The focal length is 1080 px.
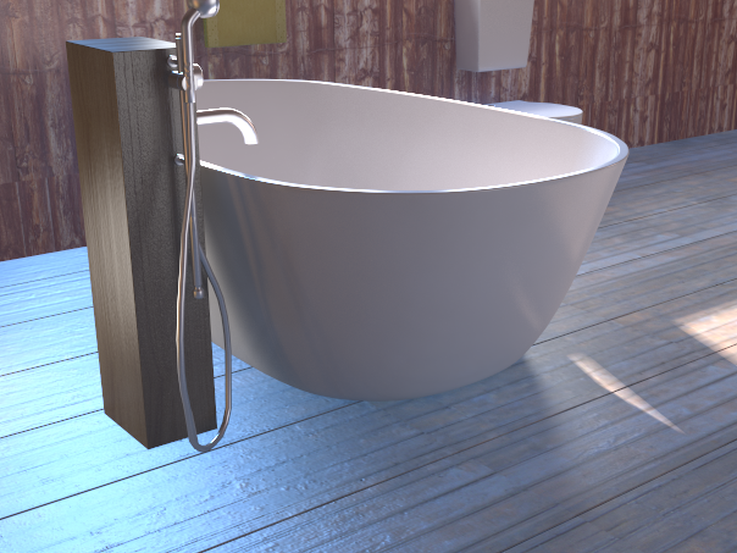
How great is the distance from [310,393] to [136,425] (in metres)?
0.50

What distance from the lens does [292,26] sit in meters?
4.67

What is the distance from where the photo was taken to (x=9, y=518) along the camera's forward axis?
2381mm

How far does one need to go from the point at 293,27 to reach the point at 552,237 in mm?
2359

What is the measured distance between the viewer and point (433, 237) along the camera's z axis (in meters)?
2.49

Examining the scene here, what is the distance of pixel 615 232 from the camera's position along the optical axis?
4487 mm

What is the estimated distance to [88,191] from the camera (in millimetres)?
2655

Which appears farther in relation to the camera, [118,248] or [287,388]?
[287,388]

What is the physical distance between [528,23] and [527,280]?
282cm

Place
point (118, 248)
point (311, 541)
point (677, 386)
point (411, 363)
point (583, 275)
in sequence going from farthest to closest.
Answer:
point (583, 275), point (677, 386), point (411, 363), point (118, 248), point (311, 541)

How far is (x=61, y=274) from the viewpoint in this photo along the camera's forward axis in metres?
4.02

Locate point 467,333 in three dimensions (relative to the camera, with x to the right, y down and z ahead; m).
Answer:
(0.25, 0.15, 2.73)

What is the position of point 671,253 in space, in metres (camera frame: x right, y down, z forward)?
(1.19, -0.09, 4.20)

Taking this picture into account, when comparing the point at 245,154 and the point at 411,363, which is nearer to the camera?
the point at 411,363

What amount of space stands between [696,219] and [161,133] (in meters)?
2.90

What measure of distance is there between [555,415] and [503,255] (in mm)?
499

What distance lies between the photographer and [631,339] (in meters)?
3.33

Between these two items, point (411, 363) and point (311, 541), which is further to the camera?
point (411, 363)

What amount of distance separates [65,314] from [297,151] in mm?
1054

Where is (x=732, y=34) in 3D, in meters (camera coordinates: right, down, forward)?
(2.20, -1.46, 6.46)

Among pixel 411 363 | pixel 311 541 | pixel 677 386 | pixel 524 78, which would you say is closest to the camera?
pixel 311 541

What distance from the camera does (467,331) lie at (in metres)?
2.72

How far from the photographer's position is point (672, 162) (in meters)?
5.79
